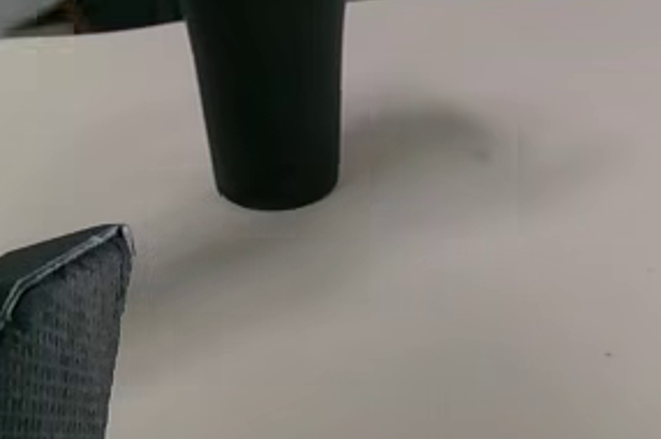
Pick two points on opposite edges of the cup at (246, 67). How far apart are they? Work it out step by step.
Real size ≈ 5.8 cm
Edge pixels: (195, 67), (340, 67)
Apparent size = 340 - 195 = 145 px
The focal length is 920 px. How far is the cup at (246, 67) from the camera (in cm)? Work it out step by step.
Depth = focal length * real size / apparent size = 920 * 5.8 / 145 = 36.8 cm
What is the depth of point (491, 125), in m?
0.467
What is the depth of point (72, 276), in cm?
8.3
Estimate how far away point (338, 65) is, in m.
0.383
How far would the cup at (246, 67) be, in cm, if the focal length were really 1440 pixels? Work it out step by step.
Depth = focal length * real size / apparent size = 1440 * 5.8 / 145 = 57.6 cm
